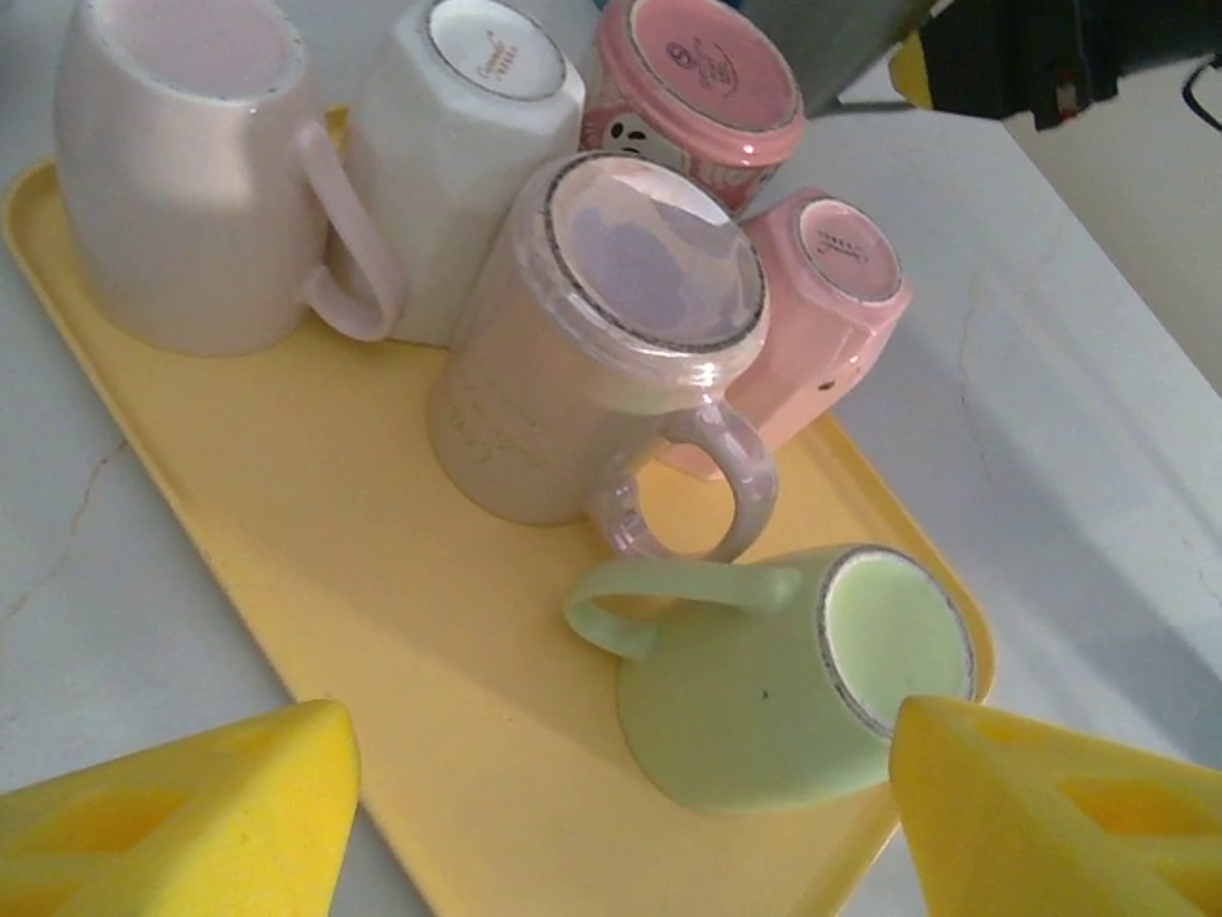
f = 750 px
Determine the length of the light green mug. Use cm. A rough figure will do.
About 12 cm.

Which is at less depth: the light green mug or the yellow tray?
The light green mug.

